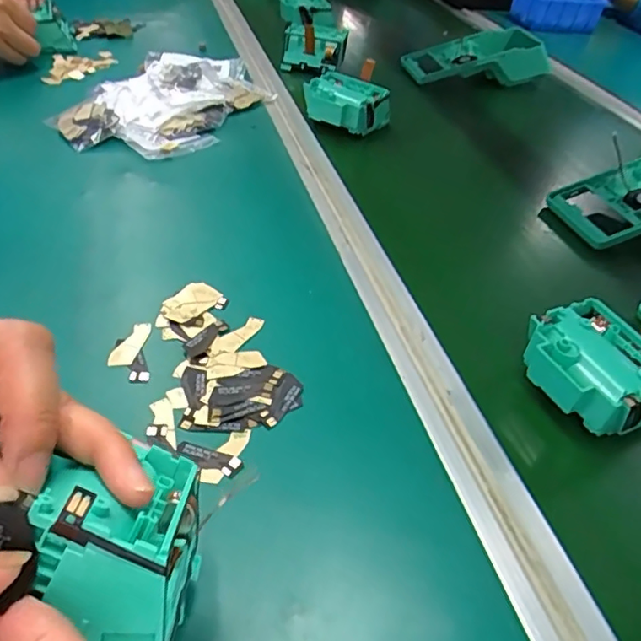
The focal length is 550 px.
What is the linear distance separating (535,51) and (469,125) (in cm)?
15.3

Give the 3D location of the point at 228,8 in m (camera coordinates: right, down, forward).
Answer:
(-0.153, -0.524, 0.927)

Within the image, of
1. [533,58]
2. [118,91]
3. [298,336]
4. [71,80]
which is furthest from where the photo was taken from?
[533,58]

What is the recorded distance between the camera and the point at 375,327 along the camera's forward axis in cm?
36.5

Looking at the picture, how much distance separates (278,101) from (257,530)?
0.512m

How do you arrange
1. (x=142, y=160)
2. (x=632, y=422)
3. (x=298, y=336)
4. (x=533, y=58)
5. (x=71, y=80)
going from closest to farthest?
(x=632, y=422)
(x=298, y=336)
(x=142, y=160)
(x=71, y=80)
(x=533, y=58)

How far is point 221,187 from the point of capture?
49.8 cm

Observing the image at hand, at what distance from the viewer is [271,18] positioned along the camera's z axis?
1.167 m

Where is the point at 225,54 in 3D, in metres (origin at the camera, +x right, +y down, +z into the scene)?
(-0.127, -0.356, 0.739)

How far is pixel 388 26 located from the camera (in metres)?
1.171

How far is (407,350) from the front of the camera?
1.159ft

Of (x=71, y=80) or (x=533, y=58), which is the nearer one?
(x=71, y=80)

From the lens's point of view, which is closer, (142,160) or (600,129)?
(142,160)

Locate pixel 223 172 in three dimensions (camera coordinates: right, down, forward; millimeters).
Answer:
(-91, -138, 517)

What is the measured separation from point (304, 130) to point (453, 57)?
0.325 metres

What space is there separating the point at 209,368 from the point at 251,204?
0.199 meters

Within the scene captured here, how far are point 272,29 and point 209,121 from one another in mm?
691

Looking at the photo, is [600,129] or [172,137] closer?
[172,137]

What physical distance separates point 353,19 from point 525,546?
3.734ft

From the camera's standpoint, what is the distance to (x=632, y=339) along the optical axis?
0.326m

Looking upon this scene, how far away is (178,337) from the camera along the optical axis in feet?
1.132

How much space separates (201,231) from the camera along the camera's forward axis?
0.452 metres

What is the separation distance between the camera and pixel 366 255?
432 mm
